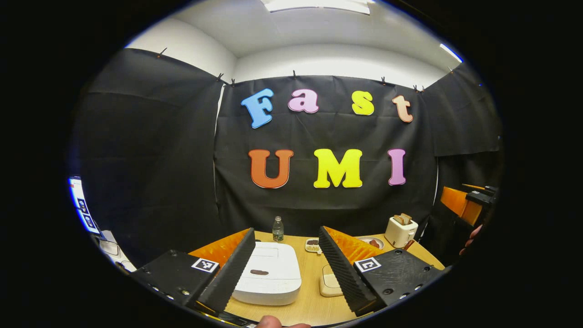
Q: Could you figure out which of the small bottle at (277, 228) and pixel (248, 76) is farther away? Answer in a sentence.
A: Pixel (248, 76) is farther.
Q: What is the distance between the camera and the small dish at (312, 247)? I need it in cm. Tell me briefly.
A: 64.6cm or so.
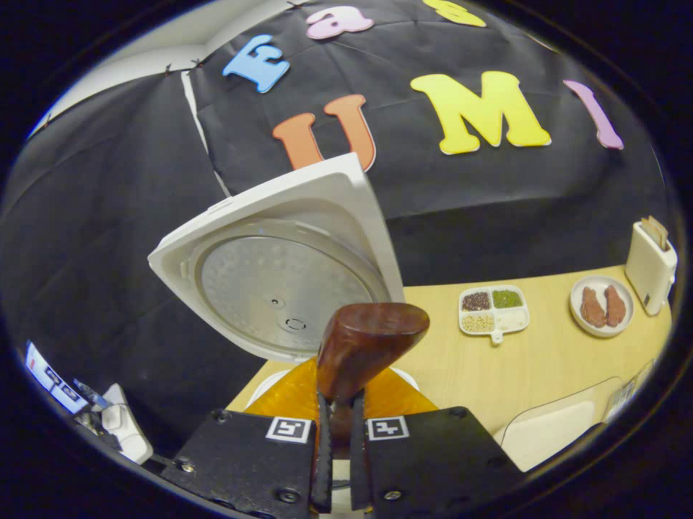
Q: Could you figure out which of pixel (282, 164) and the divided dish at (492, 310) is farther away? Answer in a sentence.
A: Pixel (282, 164) is farther.
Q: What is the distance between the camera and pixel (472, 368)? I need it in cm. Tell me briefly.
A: 33.9cm or so.
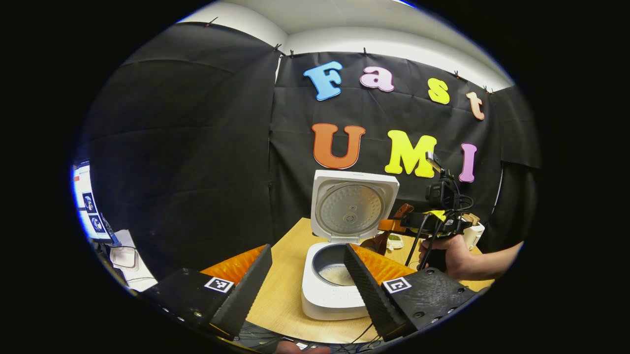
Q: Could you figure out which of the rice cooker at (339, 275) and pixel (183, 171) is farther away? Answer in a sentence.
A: Pixel (183, 171) is farther.
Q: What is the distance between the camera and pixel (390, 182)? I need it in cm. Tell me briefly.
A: 35.5cm or so.
